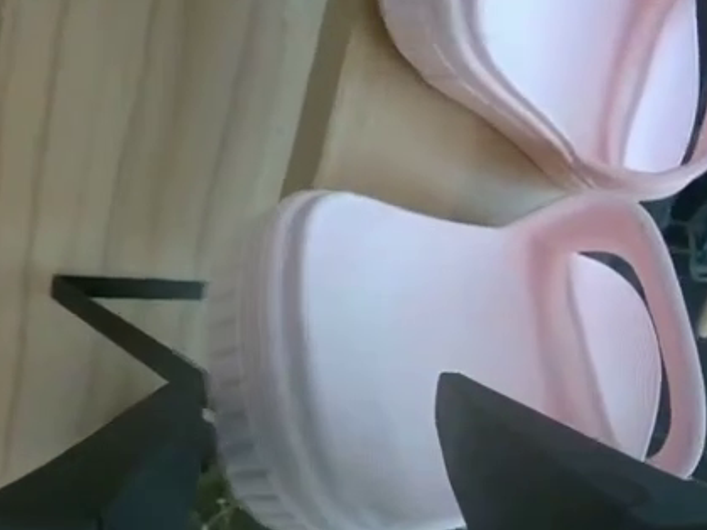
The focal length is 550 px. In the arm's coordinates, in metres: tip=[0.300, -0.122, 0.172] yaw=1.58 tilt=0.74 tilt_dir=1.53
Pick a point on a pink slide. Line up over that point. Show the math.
Pink slide: pixel (372, 296)
Going straight down, the gripper lands at: (329, 389)
Error right in the image: about 0.020 m
Error up in the image: about 0.013 m
Image right, in the arm's axes = (cos(yaw), sin(yaw)) = (cos(1.58), sin(1.58)) = (-0.009, 1.000)
Image up, in the arm's axes = (-sin(yaw), cos(yaw)) = (-1.000, -0.009)
Move = error right * image right + error up * image up = 0.020 * (-0.009, 1.000) + 0.013 * (-1.000, -0.009) = (-0.013, 0.020) m
Goal = tip + move = (0.300, -0.122) + (-0.013, 0.020) = (0.287, -0.102) m
Distance to move = sqrt((-0.013)^2 + 0.020^2) = 0.024 m
Lined up already (within 0.02 m)? 0.024 >= 0.02, so no
